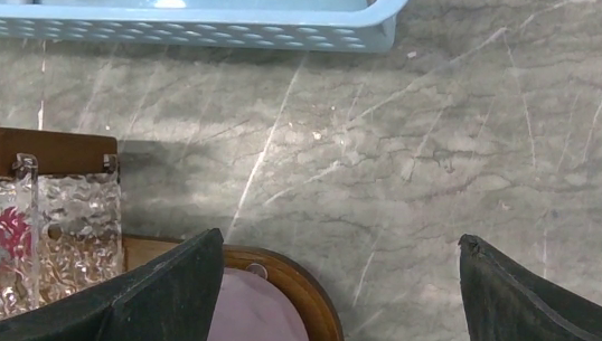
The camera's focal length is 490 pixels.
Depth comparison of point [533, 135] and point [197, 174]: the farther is point [197, 174].
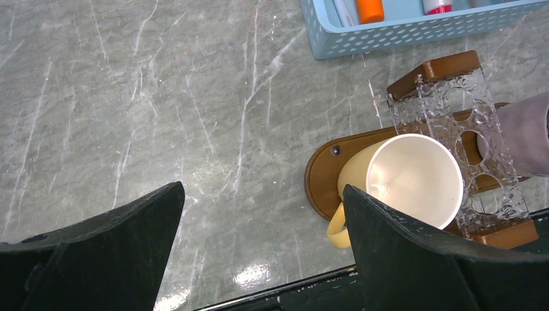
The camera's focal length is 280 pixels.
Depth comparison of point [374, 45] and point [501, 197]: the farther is point [374, 45].
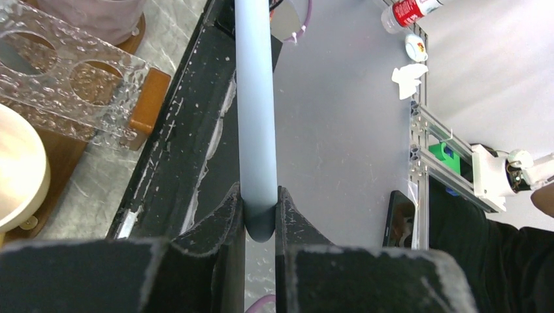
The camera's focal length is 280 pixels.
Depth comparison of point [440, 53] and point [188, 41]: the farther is point [440, 53].
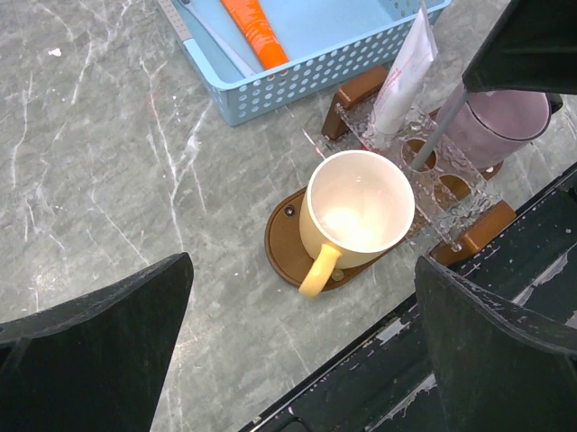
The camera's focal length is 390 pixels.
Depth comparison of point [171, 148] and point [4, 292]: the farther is point [171, 148].
